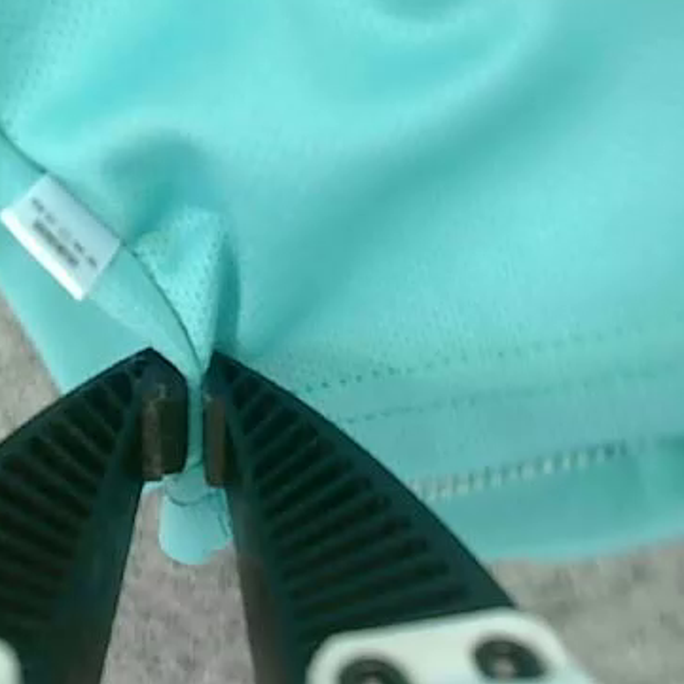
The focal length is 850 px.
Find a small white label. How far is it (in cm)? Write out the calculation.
Location: (63, 237)
Endpoints: (23, 195), (101, 273)
Span in the image = sqrt((101 - 23)^2 + (273 - 195)^2) = 110 px
Actual span ≈ 1.8 cm
Depth = focal length * actual span / span in the image = 850 * 1.8 / 110 = 13.9 cm
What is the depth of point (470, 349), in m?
0.148
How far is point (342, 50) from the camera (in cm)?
12.5
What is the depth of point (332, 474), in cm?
10.2
